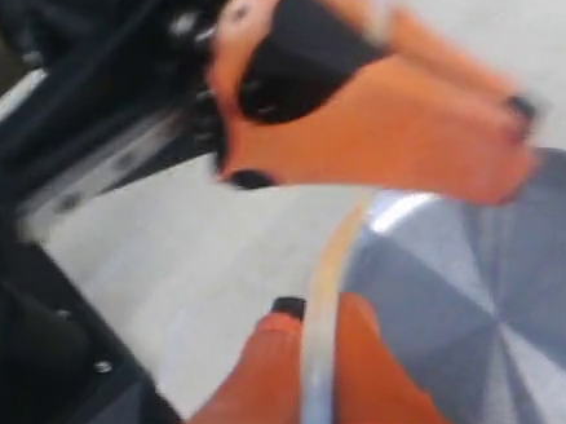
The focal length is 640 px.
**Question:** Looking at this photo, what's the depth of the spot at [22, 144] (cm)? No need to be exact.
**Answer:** Around 14 cm.

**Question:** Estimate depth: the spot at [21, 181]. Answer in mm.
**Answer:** 145 mm, roughly.

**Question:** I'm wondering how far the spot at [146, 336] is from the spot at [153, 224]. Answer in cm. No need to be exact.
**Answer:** About 11 cm.

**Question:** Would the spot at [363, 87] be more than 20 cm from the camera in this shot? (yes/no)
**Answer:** No

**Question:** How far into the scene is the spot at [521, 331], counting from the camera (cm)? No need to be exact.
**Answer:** Roughly 40 cm.

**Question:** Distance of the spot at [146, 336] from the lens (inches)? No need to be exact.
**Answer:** Somewhere near 21 in.

